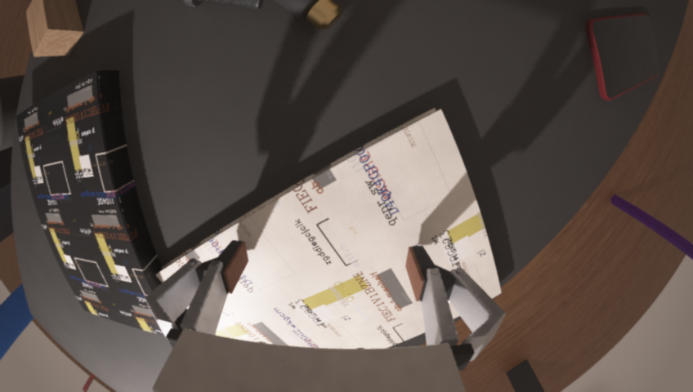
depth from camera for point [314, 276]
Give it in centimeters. It's 17.3 centimeters away.
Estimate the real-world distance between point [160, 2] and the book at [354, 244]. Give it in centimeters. It's about 20.6 centimeters.
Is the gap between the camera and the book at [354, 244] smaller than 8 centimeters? no
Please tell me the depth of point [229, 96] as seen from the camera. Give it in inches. Roughly 5.4 inches.
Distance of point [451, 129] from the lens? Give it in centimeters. Its depth is about 15.0 centimeters.
